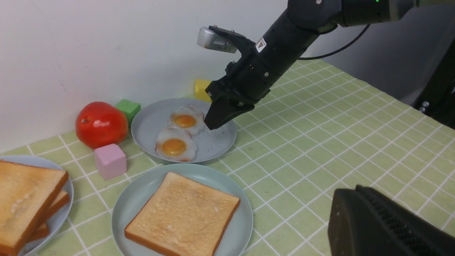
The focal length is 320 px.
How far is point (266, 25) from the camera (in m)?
0.787
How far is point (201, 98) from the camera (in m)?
0.716
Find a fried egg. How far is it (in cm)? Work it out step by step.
Position in the image: (176, 148)
Edges: (156, 137), (196, 150)
Apparent size = sqrt((196 - 156)^2 + (150 - 137)^2) = 42 px
True size: about 7.8 cm
Distance from the camera = focal length * true size / apparent size = 320 * 7.8 / 42 = 59.4 cm
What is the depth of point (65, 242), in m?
0.414
